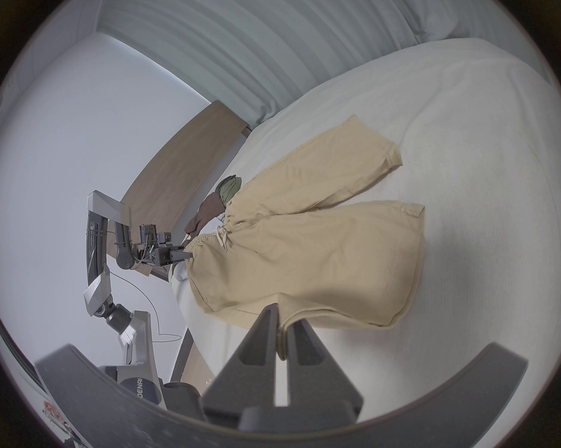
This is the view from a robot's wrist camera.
Along the viewing direction, how far away is the spot at pixel (411, 157)? (in cm) No need to be exact. Reply in plain English. -> The distance from the camera to the spot at pixel (411, 157) is 16 centimeters.
how far the spot at pixel (384, 207) from the spot at pixel (411, 157)
(in cm) No need to be exact. Reply in plain English. -> As the crow flies, the spot at pixel (384, 207) to the spot at pixel (411, 157) is 10 centimeters.
Depth reading at the spot at pixel (251, 257)? (in cm) No need to be exact. Reply in plain English. -> The camera is separated from the spot at pixel (251, 257) by 27 centimeters.
Checking: how far is the spot at pixel (339, 173) from the spot at pixel (409, 136)? (in cm) No need to be exact. Reply in plain English. -> Straight-line distance, the spot at pixel (339, 173) to the spot at pixel (409, 136): 13 centimeters.
Not the pixel distance, the real one: how far is the spot at pixel (201, 148) from the spot at pixel (251, 257)? (in cm) No need to be exact. Reply in plain English. -> The Euclidean distance from the spot at pixel (201, 148) to the spot at pixel (251, 257) measures 116 centimeters.
